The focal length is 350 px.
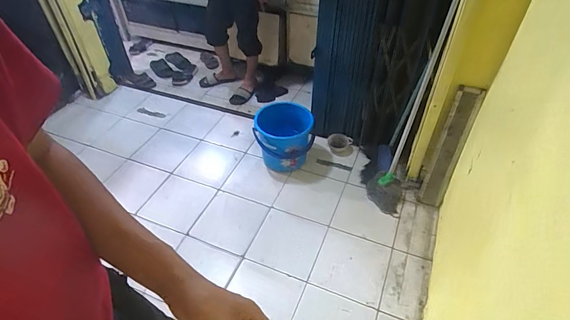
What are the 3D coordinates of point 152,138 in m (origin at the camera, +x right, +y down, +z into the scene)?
(-0.767, -0.122, 2.025)

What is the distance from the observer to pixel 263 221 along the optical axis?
1.64 meters

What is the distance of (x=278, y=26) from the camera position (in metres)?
2.10

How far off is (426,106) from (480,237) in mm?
621

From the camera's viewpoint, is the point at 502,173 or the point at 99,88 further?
the point at 99,88

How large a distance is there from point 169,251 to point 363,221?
133.3cm

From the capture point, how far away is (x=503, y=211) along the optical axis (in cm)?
140.0

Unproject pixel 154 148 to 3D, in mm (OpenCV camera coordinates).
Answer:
(-728, -63, 1962)

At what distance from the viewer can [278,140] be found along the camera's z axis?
1640 mm

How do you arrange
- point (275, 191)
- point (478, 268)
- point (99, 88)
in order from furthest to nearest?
point (99, 88) → point (275, 191) → point (478, 268)

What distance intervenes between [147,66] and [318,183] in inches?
60.27

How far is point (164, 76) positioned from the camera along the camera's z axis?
2.36 meters

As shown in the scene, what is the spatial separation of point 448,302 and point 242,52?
167.7cm

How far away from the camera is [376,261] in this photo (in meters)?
1.49

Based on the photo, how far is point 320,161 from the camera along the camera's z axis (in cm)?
189.3

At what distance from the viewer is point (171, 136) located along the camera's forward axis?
2033mm

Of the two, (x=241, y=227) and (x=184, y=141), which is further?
(x=184, y=141)

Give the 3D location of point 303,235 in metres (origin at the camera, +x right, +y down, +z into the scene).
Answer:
(0.083, 0.342, 1.593)

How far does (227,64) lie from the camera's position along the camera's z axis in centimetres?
236.3

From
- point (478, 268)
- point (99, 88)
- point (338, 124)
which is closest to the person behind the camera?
point (478, 268)

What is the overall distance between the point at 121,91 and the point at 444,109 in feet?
6.19

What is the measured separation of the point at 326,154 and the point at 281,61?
2.485 ft
